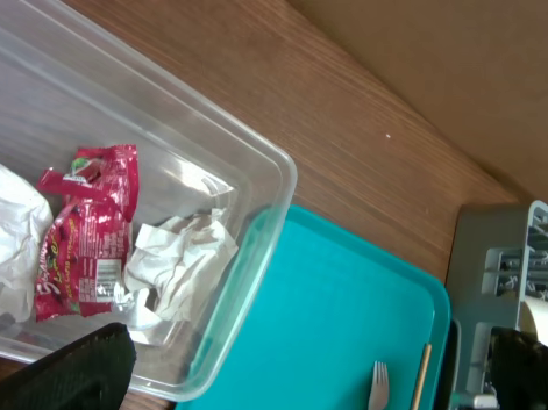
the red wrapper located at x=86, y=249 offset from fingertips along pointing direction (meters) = 0.172
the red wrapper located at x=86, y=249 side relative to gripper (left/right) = left
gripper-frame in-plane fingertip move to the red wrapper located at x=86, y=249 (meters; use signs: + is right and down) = -0.173, 0.080
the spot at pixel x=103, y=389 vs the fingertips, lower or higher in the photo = lower
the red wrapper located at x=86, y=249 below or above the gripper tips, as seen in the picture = above
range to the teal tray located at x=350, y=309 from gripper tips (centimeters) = 34.6
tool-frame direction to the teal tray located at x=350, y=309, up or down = down
